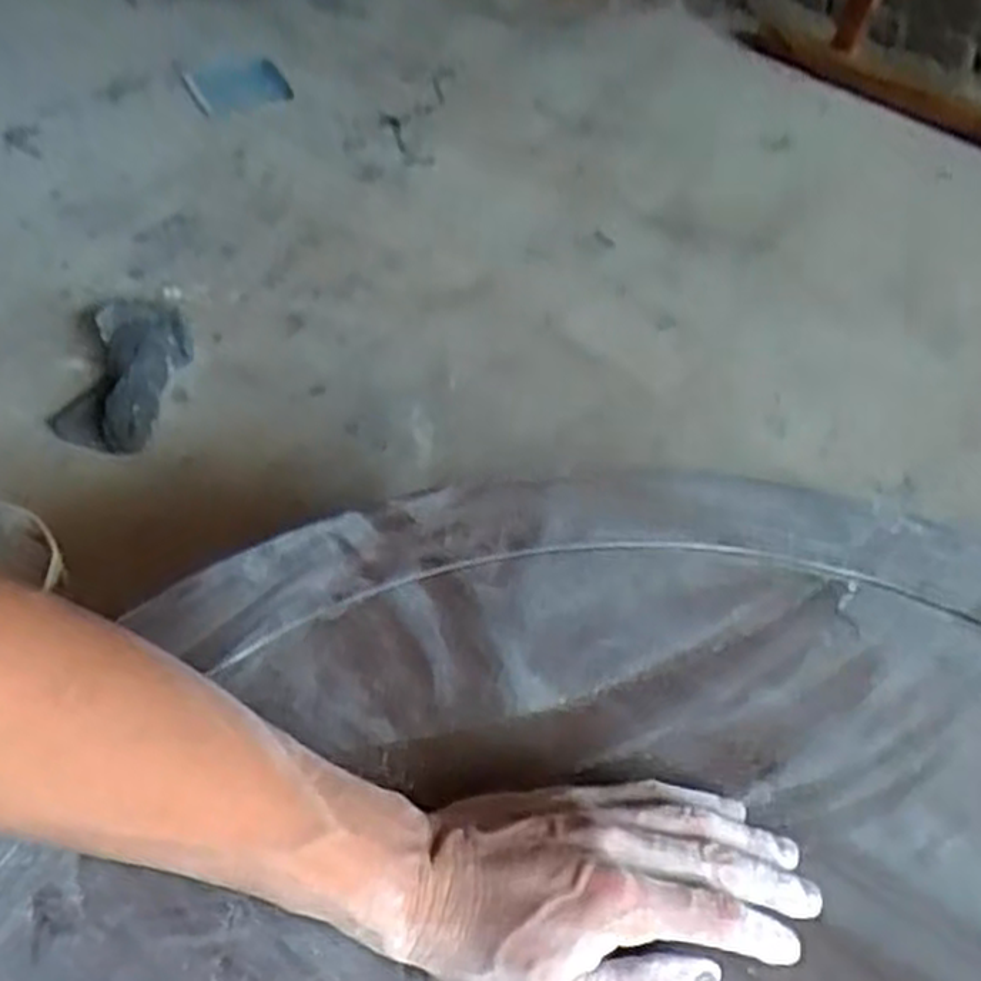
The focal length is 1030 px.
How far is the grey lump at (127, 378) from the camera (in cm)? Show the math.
Opposite edges: (158, 302), (97, 450)
Real span ≈ 15.2 cm
Span in the image = sqrt((158 - 97)^2 + (450 - 302)^2) = 160 px
Distance from the camera = focal length * real span / span in the image = 1030 * 15.2 / 160 = 97.8 cm
